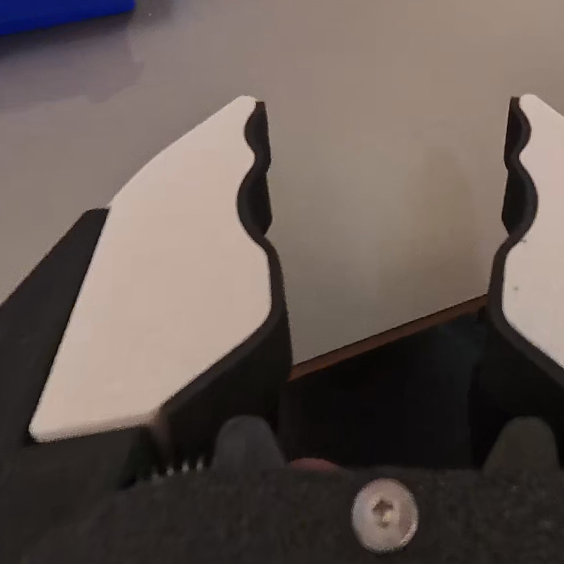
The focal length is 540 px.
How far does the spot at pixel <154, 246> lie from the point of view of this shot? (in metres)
0.090 m.

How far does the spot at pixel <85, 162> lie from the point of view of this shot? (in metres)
0.209 m.

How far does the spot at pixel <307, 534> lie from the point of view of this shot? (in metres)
0.056 m.

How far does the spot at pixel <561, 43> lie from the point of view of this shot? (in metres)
0.224 m.

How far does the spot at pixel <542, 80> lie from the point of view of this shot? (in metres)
0.218 m.

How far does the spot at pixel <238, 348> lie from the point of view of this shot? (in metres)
0.075 m.

